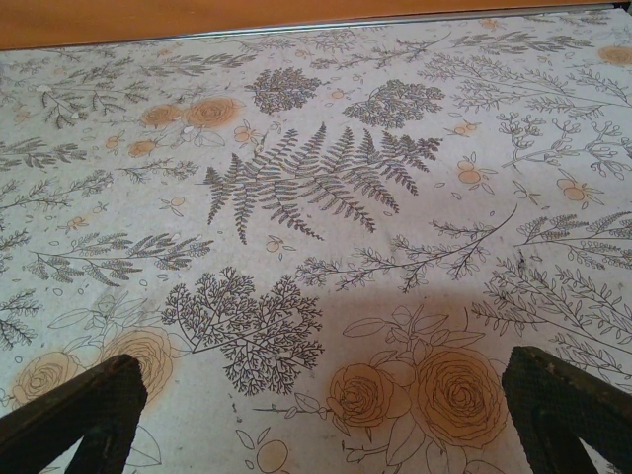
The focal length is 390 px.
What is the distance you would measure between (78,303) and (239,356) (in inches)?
3.74

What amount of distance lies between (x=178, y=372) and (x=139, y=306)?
4.4 cm

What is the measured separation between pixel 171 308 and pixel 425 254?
0.437 feet

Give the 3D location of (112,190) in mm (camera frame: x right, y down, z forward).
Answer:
(-134, -33, 250)

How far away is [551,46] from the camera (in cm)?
31.0

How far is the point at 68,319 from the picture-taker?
0.20 meters

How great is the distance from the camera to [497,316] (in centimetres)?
17.8

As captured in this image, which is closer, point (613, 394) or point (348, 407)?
point (613, 394)

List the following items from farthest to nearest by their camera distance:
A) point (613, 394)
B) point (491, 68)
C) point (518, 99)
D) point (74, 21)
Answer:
1. point (74, 21)
2. point (491, 68)
3. point (518, 99)
4. point (613, 394)

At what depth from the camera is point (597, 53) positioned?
298 mm

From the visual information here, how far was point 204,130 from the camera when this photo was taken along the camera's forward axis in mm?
279

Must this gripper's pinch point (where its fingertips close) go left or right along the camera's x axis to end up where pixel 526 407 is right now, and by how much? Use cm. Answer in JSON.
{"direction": "right", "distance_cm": 4.5}

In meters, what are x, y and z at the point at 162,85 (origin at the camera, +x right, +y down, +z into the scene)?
(-0.130, -0.130, 0.321)

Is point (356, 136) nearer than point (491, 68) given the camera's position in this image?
Yes

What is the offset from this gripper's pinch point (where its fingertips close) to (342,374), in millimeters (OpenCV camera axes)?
(9, 26, 72)

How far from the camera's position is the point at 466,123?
0.26m

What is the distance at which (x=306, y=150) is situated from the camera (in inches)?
10.12

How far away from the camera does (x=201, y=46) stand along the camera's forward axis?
35.5 centimetres

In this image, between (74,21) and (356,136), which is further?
(74,21)

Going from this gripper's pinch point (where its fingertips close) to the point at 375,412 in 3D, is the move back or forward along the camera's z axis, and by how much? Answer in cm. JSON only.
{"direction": "forward", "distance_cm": 6.2}

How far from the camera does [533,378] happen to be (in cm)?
8.3

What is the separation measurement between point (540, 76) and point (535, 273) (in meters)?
0.18

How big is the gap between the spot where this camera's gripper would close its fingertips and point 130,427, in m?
0.05

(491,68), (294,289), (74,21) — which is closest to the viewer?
(294,289)

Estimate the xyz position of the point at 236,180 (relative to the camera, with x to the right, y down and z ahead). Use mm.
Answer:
(-52, -39, 245)

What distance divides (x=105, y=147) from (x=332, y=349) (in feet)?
0.73

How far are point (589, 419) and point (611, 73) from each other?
1.031 feet
